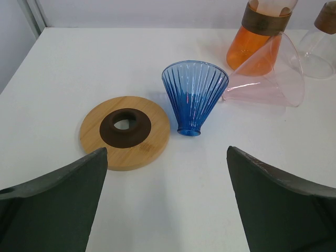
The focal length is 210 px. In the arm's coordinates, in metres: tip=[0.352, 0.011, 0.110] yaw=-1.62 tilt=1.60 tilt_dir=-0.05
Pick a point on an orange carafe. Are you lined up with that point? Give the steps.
Orange carafe: at (257, 39)
Where the gripper would land if it went straight down: (166, 204)
Gap right in the image ≈ 0.145 m
Gap up in the image ≈ 0.241 m
Image right, in the arm's axes = (cos(yaw), sin(yaw)) = (cos(-1.62), sin(-1.62)) = (-0.049, -0.999)
Image up, in the arm's axes = (-sin(yaw), cos(yaw)) = (0.999, -0.049)
Move = gap right × image right + gap up × image up = 0.145 × (-0.049, -0.999) + 0.241 × (0.999, -0.049) = (0.234, -0.157) m
Goal = tip + move = (0.352, 0.011) + (0.234, -0.157) = (0.586, -0.146) m
Length of the move = √(0.234² + (-0.157)²) = 0.282 m
Lined up (within 0.02 m)? 0.282 ≥ 0.02, so no
